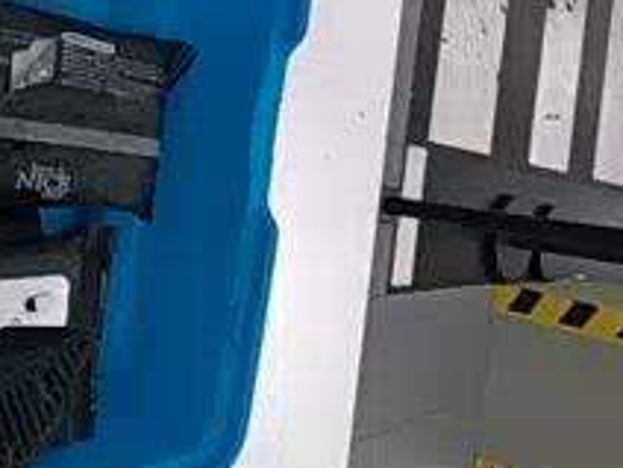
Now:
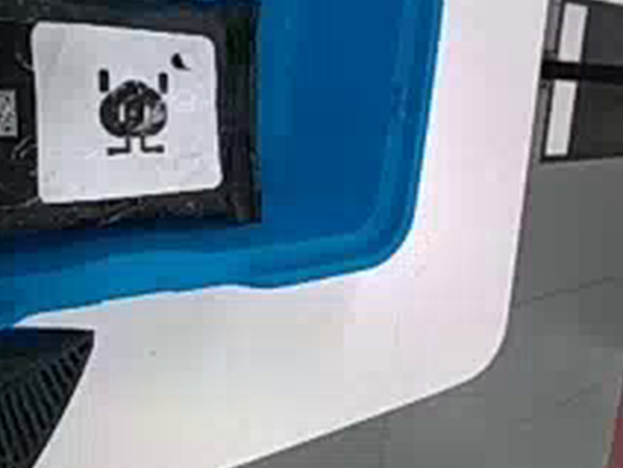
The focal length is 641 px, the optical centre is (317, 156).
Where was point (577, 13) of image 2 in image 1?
[418, 154]
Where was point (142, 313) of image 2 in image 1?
out of view
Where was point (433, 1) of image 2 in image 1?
[269, 233]
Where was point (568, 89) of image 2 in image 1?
[411, 225]
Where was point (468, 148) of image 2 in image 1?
[306, 333]
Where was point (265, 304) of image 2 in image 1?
out of view
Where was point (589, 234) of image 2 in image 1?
[432, 361]
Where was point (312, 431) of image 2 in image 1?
out of view
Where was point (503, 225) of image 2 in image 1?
[339, 402]
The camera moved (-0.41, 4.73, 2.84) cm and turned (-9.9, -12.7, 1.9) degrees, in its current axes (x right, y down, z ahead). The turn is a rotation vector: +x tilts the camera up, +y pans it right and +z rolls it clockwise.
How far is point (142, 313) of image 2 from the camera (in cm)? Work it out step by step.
In image 1: out of view, so can't triangulate
Depth by eye ≈ 29.5 cm
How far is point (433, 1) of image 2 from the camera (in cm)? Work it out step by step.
In image 1: (269, 233)
Lens distortion: small
With the camera's turn undone = (269, 233) rotated by (9.9, 12.7, -1.9) degrees = (413, 121)
Parallax in y = 121 - 1 = 120 px
Pixels from centre = 121 - 156 = -35 px
Depth = (focal length × move down - pixels from centre × move ahead) / parallax = (641 × 4.73 - (-35) × 2.84) / 120 = (3031.93 - (-99.4)) / 120 = 3131.33 / 120 = 26.1 cm
